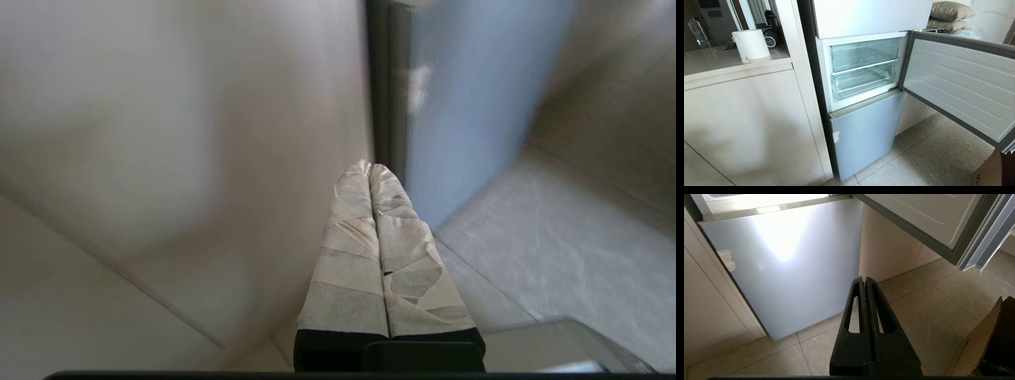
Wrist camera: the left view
* **depth gap the point at (141, 281) vs the cream cabinet at (185, 132):** 101 millimetres
* **the point at (193, 148) observed depth:** 504 millimetres
* **nearest pick (the point at (149, 105), the point at (429, 43)):** The point at (149, 105)
* **farther of the point at (501, 283) and the point at (545, 190):** The point at (545, 190)
* **the point at (149, 105) ↔ the cream cabinet at (185, 132) distance:** 61 millimetres
* **distance between the point at (429, 43) and the point at (503, 241):** 780 millimetres
* **measured depth of the point at (503, 241):** 1122 millimetres
